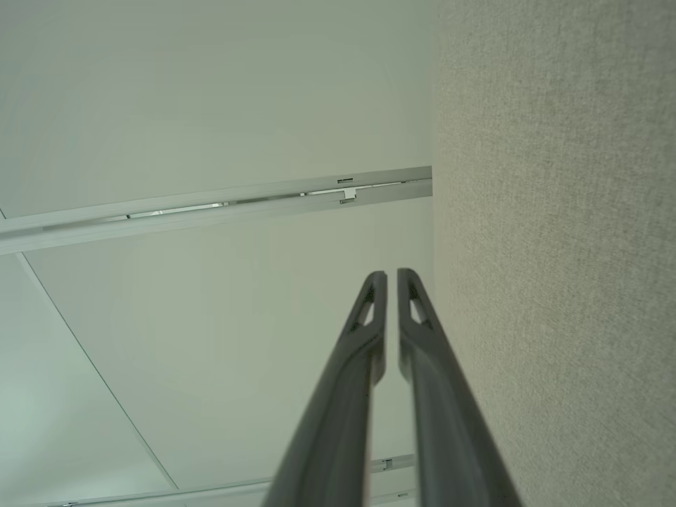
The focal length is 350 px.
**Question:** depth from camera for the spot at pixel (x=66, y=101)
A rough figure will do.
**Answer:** 24 inches

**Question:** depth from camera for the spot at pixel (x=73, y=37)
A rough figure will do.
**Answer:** 23 inches

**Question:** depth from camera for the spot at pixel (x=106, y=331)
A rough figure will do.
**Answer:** 32 inches

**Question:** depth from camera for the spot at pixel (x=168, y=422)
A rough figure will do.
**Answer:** 37 inches

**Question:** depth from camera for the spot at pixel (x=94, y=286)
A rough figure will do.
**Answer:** 30 inches

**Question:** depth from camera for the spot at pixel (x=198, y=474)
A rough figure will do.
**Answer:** 40 inches

